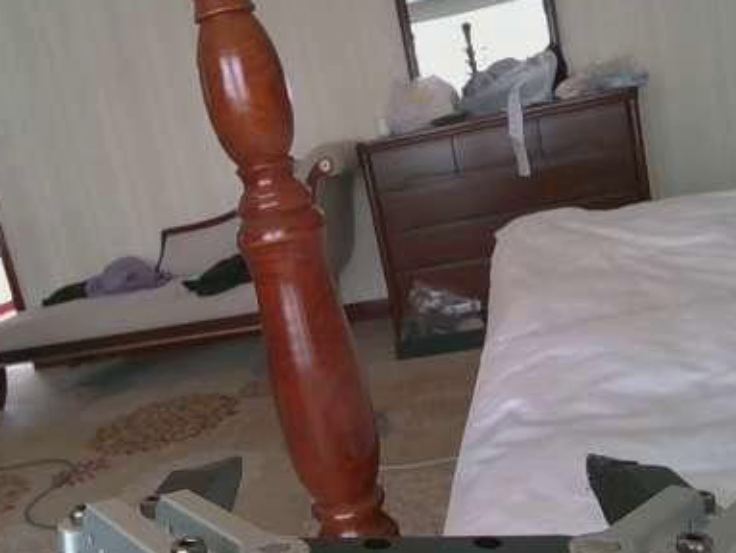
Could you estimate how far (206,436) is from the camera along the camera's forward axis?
8.653 ft

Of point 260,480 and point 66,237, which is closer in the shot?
point 260,480

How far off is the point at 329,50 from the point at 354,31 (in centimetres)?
15.0

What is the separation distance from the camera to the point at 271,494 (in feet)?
6.863

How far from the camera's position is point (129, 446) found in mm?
2696

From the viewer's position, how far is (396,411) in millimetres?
2514

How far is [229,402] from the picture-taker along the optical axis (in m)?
2.978

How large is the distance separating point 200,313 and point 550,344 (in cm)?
252.6

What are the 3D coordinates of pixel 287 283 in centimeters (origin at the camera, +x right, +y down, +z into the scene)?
(-7.6, 0.7, 72.3)

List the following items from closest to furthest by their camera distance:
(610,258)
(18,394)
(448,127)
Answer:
(610,258) → (448,127) → (18,394)

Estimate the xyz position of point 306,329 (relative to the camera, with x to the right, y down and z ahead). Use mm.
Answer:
(-59, 51, 733)

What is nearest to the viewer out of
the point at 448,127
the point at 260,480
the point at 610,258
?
the point at 610,258

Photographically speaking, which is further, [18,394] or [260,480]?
[18,394]

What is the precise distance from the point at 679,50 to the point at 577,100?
720mm

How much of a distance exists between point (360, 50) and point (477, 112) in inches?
28.62

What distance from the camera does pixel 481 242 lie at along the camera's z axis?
3245 mm

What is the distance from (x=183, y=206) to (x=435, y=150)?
1463 mm

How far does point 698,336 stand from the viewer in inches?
29.90

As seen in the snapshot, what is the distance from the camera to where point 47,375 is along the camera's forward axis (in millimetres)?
4012

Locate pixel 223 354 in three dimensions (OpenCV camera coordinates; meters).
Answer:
(-0.698, 0.380, 3.683)

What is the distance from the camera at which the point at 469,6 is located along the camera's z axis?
3.489m

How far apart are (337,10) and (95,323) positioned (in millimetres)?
1835

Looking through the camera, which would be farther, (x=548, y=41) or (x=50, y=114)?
(x=50, y=114)
